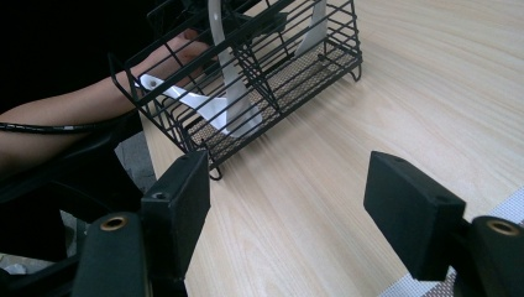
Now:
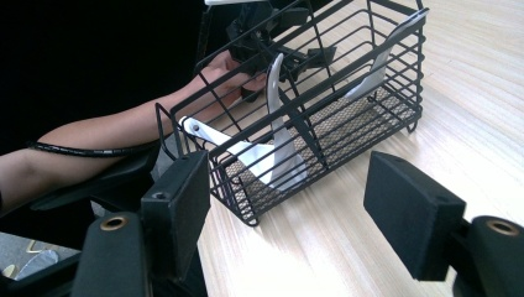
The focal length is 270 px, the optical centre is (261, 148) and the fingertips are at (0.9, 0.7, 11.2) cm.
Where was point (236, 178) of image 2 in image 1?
[197, 134]
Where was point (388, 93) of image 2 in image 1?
[332, 46]
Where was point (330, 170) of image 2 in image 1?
[283, 115]
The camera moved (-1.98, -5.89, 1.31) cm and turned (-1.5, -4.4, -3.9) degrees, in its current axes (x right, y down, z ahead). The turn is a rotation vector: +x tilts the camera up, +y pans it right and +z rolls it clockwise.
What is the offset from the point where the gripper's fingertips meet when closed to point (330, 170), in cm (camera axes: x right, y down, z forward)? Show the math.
In image 1: (283, 115)
Lens distortion: small
With the camera's turn undone = (283, 115) rotated by (1.5, 4.4, 3.9) degrees = (307, 110)
Parallax in y = 110 - 170 = -60 px
Pixels from centre = 110 - 148 = -38 px
Depth = (focal length · move down - pixels from centre · move ahead) / parallax = (270 · (-5.89) - (-38) · 1.31) / (-60) = (-1590.3 - (-49.78)) / (-60) = -1540.52 / (-60) = 25.7 cm
Right of the camera = (x - centre x) · depth / focal length = (330 - 261) · 25.7 / 270 = 6.6 cm
Down from the camera = (y - centre y) · depth / focal length = (170 - 148) · 25.7 / 270 = 2.1 cm
Offset = (right, down, depth) - fingertips = (6.6, 2.1, 25.7) - (0.9, 0.7, 11.2) = (5.7, 1.4, 14.5) cm
If I closed now, would that point be between the fingertips? no
